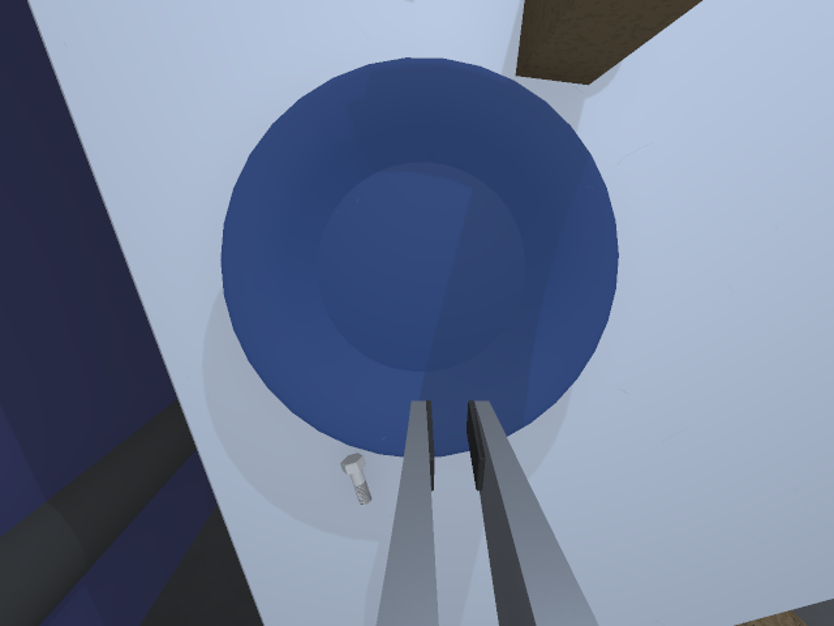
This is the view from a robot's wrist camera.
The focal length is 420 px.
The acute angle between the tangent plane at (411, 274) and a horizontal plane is 0°.
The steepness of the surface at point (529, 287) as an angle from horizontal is 21°.
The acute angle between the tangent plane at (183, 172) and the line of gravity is 90°.
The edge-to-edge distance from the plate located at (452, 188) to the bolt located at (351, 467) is 18 mm.
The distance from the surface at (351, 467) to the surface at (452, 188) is 166 mm.
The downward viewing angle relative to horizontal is 79°.
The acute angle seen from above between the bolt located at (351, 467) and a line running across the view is 75°.
